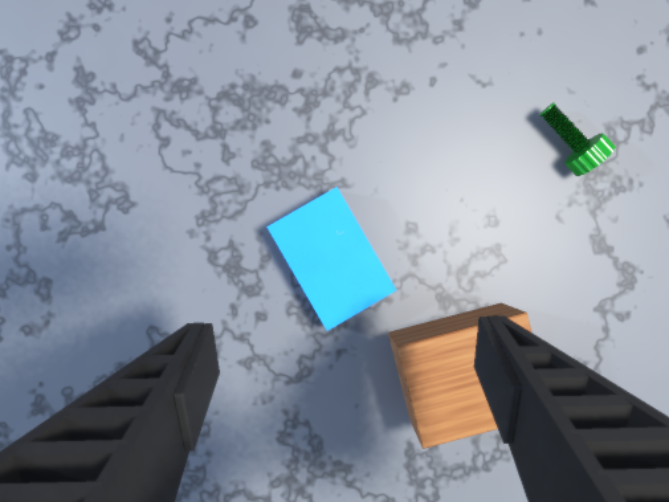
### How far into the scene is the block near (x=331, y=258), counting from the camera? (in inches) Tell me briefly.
The range from the camera to the block near (x=331, y=258) is 7.9 inches.

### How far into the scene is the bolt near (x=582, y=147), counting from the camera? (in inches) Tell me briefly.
The range from the camera to the bolt near (x=582, y=147) is 8.1 inches.

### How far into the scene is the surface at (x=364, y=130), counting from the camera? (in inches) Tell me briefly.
The range from the camera to the surface at (x=364, y=130) is 8.5 inches.

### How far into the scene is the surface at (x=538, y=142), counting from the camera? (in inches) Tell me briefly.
The range from the camera to the surface at (x=538, y=142) is 8.6 inches.

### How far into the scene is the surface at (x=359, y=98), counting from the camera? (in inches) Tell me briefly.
The range from the camera to the surface at (x=359, y=98) is 8.5 inches.

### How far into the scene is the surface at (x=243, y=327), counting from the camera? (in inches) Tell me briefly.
The range from the camera to the surface at (x=243, y=327) is 8.6 inches.

